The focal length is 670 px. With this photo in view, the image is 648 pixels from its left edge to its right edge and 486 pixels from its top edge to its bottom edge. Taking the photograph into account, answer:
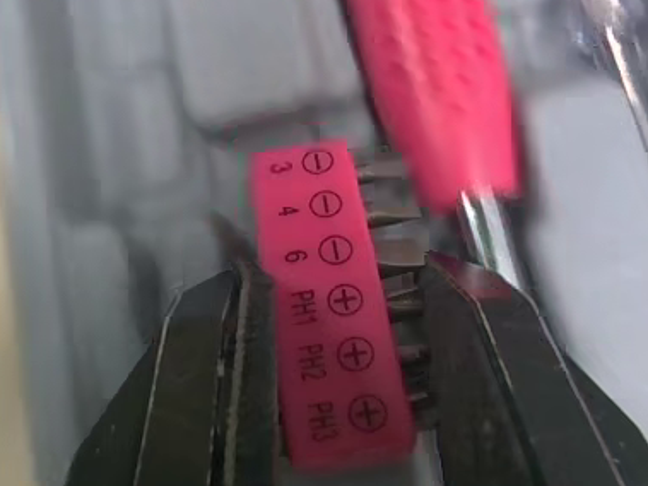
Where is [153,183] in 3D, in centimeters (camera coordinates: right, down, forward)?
(-2.9, -1.0, 11.1)

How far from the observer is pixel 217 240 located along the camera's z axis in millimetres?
109

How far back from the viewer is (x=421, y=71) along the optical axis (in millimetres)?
103

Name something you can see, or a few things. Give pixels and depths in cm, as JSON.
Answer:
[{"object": "bit holder", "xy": [324, 370], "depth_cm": 9.0}]

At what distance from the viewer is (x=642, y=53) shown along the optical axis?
107 millimetres

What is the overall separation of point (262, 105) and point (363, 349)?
0.04 m

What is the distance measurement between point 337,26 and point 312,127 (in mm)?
18

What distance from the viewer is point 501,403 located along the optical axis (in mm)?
66

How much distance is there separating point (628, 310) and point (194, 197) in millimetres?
69

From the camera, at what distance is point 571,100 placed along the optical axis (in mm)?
106

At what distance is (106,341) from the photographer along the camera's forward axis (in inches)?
4.06

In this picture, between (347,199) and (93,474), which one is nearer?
(93,474)

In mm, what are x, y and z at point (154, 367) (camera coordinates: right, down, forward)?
(-18, 13, 70)

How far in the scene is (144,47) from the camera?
116 millimetres

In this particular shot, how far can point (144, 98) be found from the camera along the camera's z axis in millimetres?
114

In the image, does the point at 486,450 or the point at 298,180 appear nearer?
the point at 486,450

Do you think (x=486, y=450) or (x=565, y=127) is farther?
(x=565, y=127)

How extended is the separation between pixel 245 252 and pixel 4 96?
48mm
